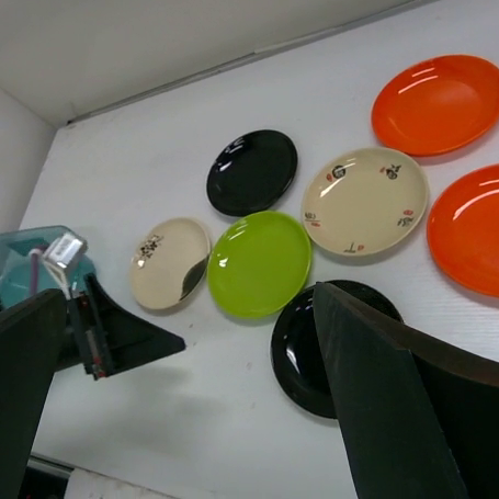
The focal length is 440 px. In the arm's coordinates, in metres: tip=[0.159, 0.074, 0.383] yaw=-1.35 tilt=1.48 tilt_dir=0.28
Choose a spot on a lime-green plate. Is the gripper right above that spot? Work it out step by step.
Lime-green plate: at (261, 257)
Where the gripper would land: (405, 437)
Gap right in the picture ~ -0.123 m
Gap up in the picture ~ 0.233 m
Picture right, in the arm's axes = (cos(yaw), sin(yaw)) = (cos(-1.35), sin(-1.35)) = (0.219, -0.976)
Picture up, in the arm's axes = (-sin(yaw), cos(yaw)) = (0.976, 0.219)
Move = gap right * picture right + gap up * picture up = -0.123 * (0.219, -0.976) + 0.233 * (0.976, 0.219) = (0.200, 0.171) m
Goal = tip + move = (0.159, 0.074) + (0.200, 0.171) = (0.359, 0.245) m
Length of the move = sqrt(0.200**2 + 0.171**2) = 0.263 m
Lined up (within 0.02 m)? 0.263 >= 0.02, so no
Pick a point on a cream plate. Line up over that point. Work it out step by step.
Cream plate: at (366, 200)
Where the gripper would land: (405, 437)
Gap right in the picture ~ 0.023 m, ignoring height (the point only appears left of the landing spot because of the viewpoint)
Gap up in the picture ~ 0.268 m
Picture right, in the arm's axes = (cos(yaw), sin(yaw)) = (cos(-1.35), sin(-1.35)) = (0.219, -0.976)
Picture up, in the arm's axes = (-sin(yaw), cos(yaw)) = (0.976, 0.219)
Move = gap right * picture right + gap up * picture up = 0.023 * (0.219, -0.976) + 0.268 * (0.976, 0.219) = (0.267, 0.036) m
Goal = tip + move = (0.159, 0.074) + (0.267, 0.036) = (0.426, 0.110) m
Length of the move = sqrt(0.267**2 + 0.036**2) = 0.269 m
Lined up before the move (within 0.02 m)? 0.269 >= 0.02, so no
